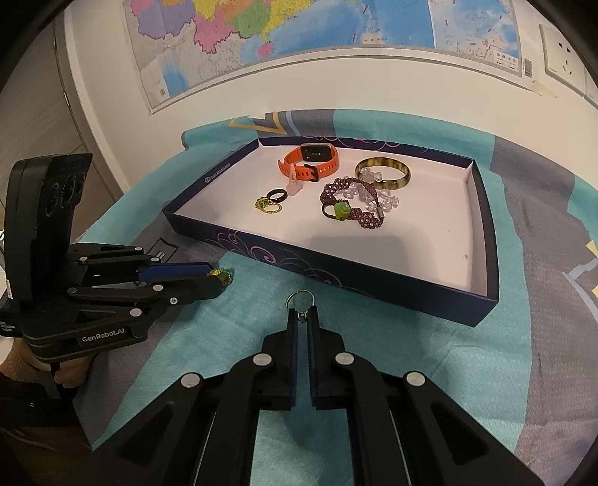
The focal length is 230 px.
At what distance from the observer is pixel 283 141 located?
0.29 meters

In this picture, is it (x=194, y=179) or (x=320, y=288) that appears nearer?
(x=320, y=288)

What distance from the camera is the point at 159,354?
0.14 metres

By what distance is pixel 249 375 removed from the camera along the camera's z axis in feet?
0.23

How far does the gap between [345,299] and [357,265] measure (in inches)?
1.20

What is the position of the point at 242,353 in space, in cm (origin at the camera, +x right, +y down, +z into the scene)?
(-3.6, 5.9, 13.0)

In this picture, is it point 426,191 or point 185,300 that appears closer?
point 185,300

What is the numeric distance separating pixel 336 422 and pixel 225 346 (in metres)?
0.08

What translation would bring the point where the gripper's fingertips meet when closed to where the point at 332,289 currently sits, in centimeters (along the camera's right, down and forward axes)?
(2.0, -1.6, 2.0)

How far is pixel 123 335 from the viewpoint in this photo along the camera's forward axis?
0.302ft

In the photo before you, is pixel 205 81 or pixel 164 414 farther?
pixel 205 81

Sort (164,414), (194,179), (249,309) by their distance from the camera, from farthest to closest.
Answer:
(194,179), (249,309), (164,414)

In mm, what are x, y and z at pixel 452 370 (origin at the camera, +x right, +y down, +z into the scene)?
(85, 62, 96)

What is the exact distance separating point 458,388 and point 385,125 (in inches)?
13.01

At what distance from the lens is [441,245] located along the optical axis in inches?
6.03

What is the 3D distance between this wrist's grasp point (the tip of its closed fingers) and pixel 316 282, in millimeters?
34

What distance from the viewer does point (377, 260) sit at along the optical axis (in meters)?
0.16

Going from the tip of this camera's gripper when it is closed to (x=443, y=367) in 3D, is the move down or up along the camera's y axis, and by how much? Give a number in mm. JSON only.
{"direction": "down", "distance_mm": 24}

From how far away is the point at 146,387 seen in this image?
118 millimetres

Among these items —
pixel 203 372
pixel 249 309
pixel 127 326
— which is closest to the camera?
pixel 127 326

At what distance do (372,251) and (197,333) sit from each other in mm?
139

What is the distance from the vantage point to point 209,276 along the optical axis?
15.4 centimetres

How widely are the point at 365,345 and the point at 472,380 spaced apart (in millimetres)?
70

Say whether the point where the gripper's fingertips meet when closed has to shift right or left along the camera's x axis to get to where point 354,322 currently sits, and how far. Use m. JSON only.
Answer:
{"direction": "right", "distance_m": 0.031}

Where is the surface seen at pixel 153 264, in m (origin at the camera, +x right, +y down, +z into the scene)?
(-0.112, 0.004, 0.149)

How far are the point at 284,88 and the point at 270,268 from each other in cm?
34.4

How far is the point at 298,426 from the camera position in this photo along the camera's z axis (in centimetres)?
9.6
